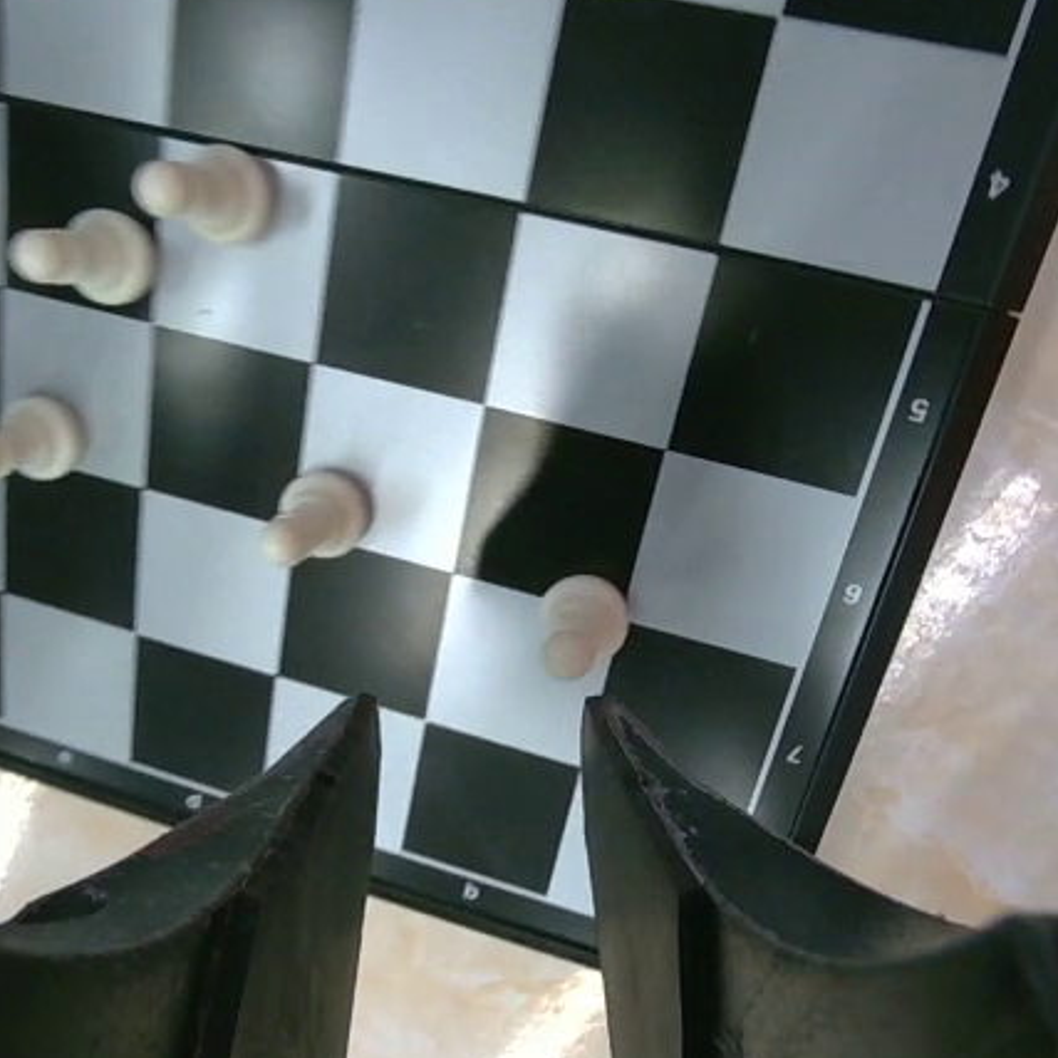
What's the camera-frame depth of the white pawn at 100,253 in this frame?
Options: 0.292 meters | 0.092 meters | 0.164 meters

0.164 meters

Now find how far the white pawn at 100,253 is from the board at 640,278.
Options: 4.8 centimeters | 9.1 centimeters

9.1 centimeters

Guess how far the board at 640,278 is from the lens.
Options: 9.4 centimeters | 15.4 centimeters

15.4 centimeters

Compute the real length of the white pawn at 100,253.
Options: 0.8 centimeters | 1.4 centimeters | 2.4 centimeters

2.4 centimeters

